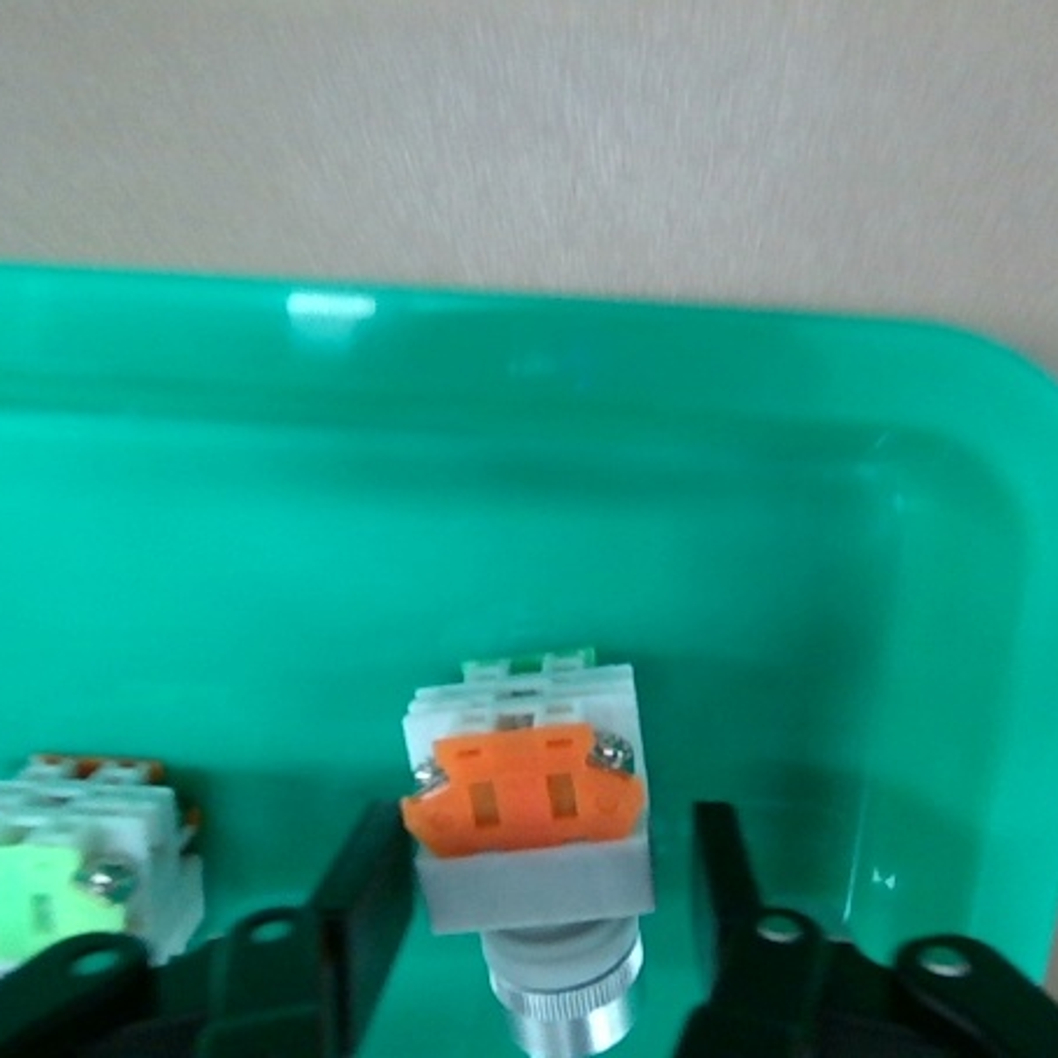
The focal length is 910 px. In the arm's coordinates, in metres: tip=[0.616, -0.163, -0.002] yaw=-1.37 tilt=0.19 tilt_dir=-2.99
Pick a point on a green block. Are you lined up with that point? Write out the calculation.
Green block: at (24, 900)
Spot straight below the gripper: (549, 850)
Gap right in the image ≈ -0.082 m
Gap up in the image ≈ 0.007 m, after correcting for the viewing angle (in raw pixels, the point is below the landing spot)
Image right, in the arm's axes = (cos(yaw), sin(yaw)) = (cos(-1.37), sin(-1.37)) = (0.199, -0.980)
Image up, in the arm's axes = (-sin(yaw), cos(yaw)) = (0.980, 0.199)
Move = gap right · image right + gap up · image up = -0.082 · (0.199, -0.980) + 0.007 · (0.980, 0.199) = (-0.009, 0.082) m
Goal = tip + move = (0.616, -0.163) + (-0.009, 0.082) = (0.607, -0.081) m
Distance to move = √((-0.009)² + 0.082²) = 0.082 m
Lined up (within 0.02 m)? 0.082 ≥ 0.02, so no
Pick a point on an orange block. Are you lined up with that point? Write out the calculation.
Orange block: at (525, 798)
Spot straight below the gripper: (549, 850)
Gap right in the image ≈ -0.001 m
Gap up in the image ≈ 0.024 m
Image right, in the arm's axes = (cos(yaw), sin(yaw)) = (cos(-1.37), sin(-1.37)) = (0.199, -0.980)
Image up, in the arm's axes = (-sin(yaw), cos(yaw)) = (0.980, 0.199)
Move = gap right · image right + gap up · image up = -0.001 · (0.199, -0.980) + 0.024 · (0.980, 0.199) = (0.023, 0.006) m
Goal = tip + move = (0.616, -0.163) + (0.023, 0.006) = (0.639, -0.157) m
Distance to move = √(0.023² + 0.006²) = 0.024 m
Lined up (within 0.02 m)? 0.024 ≥ 0.02, so no
